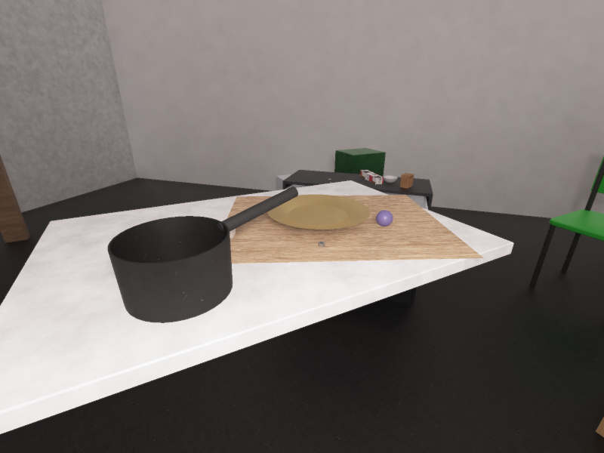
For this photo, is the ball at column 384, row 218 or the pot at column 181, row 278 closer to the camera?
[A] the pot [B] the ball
A
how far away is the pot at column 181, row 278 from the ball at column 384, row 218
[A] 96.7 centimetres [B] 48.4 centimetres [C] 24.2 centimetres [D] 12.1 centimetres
B
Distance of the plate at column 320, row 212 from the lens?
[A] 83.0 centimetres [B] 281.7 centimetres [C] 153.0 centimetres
A
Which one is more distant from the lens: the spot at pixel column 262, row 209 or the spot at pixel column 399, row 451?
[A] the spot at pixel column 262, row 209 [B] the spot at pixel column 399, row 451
B
